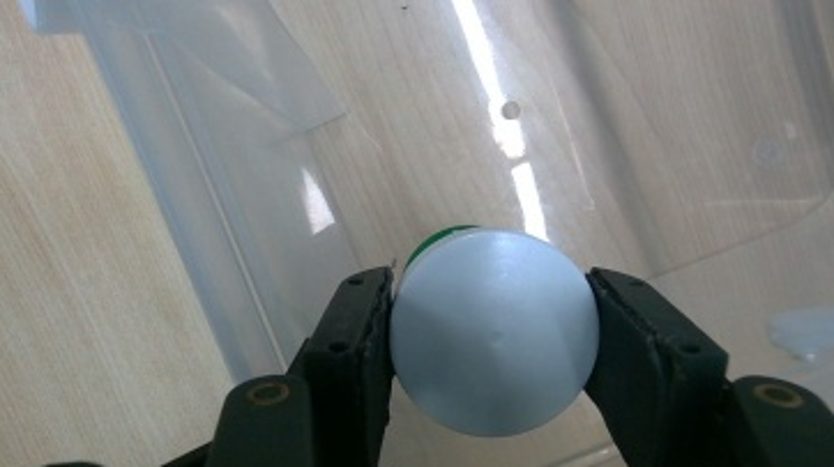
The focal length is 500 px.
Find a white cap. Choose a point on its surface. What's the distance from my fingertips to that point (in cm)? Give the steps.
Where the fingertips would meet: pixel (485, 314), depth: about 11.2 cm
White cap: pixel (496, 320), depth: about 8.8 cm
Ahead = object depth - fingertip depth = 8.8 - 11.2 = -2.4 cm
Right of the fingertips: about 0.0 cm
Down from the fingertips: about -0.1 cm
Straight-line distance = sqrt(ahead^2 + right^2 + down^2) = sqrt((-2.4)^2 + 0.0^2 + (-0.1)^2) = 2.4 cm
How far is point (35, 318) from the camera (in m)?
0.171
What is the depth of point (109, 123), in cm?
16.5
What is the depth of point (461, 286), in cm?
8.8
